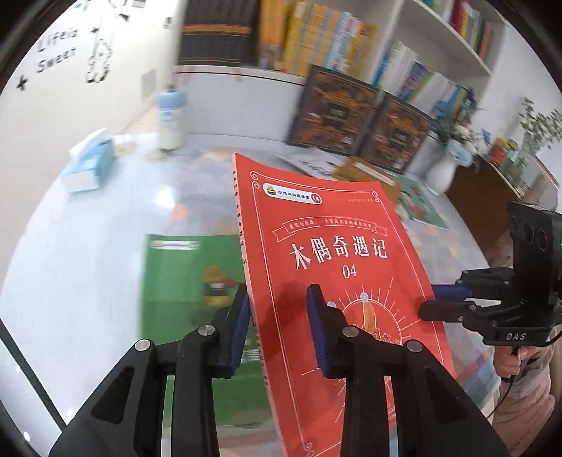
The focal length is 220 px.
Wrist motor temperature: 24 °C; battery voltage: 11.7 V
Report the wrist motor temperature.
24 °C
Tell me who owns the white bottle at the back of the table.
Can't tell from the photo.
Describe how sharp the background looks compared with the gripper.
The background is blurry, while the gripper looks fairly sharp.
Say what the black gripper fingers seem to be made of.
They seem to be made of black plastic.
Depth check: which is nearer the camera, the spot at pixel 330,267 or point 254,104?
The spot at pixel 330,267
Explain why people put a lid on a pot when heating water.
A lid traps heat and steam, so the water boils sooner.
